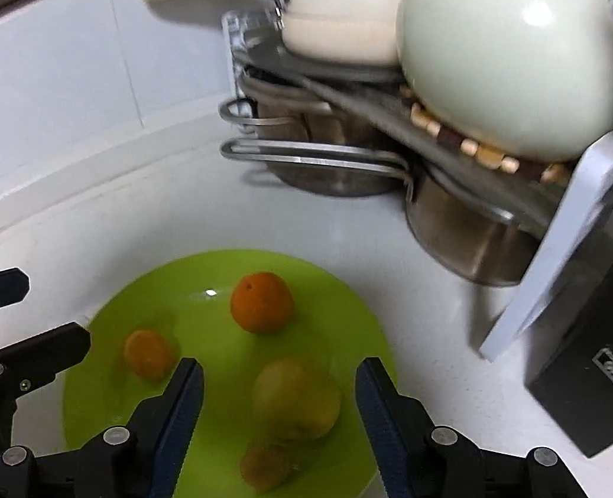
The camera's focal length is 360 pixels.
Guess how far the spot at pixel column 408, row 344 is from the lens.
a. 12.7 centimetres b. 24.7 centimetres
b
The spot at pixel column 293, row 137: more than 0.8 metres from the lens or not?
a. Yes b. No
b
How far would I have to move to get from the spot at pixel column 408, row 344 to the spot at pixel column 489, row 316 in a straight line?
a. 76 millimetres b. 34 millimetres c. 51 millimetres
a
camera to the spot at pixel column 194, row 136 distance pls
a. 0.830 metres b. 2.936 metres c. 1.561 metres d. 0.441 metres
d
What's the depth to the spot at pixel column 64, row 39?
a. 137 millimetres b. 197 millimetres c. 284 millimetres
c
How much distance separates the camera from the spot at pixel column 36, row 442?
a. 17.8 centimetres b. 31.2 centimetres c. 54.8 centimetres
a
